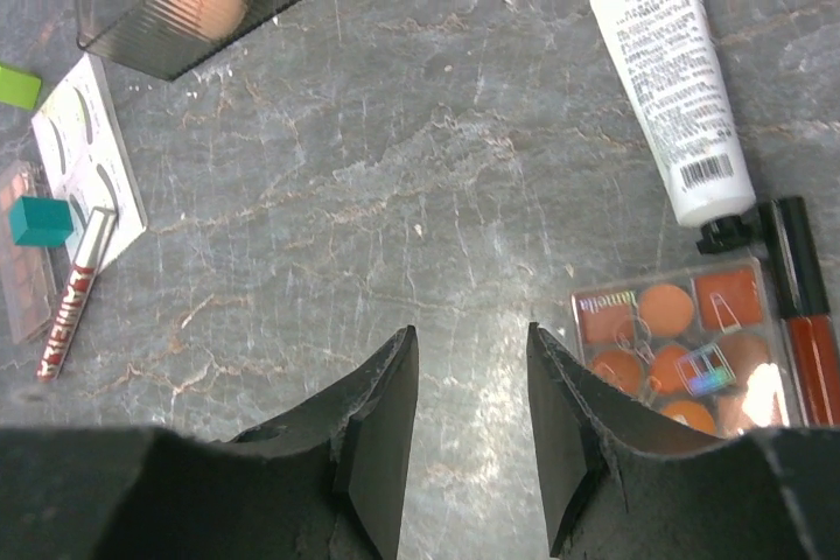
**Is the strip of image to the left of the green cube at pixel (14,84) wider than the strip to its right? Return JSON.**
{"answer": "no"}

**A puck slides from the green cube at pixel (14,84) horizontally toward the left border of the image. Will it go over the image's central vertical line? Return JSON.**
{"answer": "no"}

